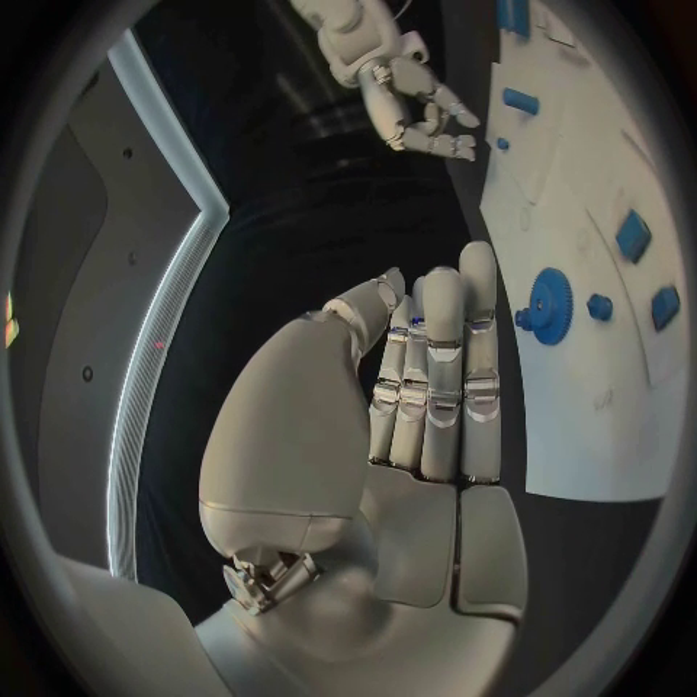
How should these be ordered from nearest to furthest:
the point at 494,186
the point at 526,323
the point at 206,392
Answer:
the point at 526,323 → the point at 494,186 → the point at 206,392

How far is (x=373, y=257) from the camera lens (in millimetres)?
867

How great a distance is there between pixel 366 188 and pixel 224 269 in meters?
1.093

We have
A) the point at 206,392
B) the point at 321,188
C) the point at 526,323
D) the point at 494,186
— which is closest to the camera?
the point at 526,323

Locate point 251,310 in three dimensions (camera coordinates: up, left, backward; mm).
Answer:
(171, 530, -977)

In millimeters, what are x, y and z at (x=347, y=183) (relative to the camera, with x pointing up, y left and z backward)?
(892, 22, -1154)

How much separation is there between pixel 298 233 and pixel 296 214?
0.186 m

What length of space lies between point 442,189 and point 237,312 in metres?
1.305

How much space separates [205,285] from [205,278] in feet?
0.309

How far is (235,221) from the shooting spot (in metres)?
1.487

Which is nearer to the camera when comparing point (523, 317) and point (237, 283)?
point (523, 317)

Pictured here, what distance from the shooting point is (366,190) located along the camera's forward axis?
1068 millimetres

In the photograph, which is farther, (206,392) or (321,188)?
(321,188)

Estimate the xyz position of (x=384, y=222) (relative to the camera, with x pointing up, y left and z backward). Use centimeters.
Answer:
(52.2, -17.0, -93.2)

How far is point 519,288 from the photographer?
0.604 feet

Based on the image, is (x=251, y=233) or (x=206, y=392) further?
(x=251, y=233)

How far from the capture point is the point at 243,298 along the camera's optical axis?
1036 mm

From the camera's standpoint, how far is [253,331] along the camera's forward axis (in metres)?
0.918

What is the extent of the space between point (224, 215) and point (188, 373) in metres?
1.374

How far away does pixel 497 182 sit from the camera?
7.96 inches

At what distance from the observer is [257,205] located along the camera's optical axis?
1444 millimetres

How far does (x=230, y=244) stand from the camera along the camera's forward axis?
1.351m

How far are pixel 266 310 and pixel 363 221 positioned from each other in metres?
0.629
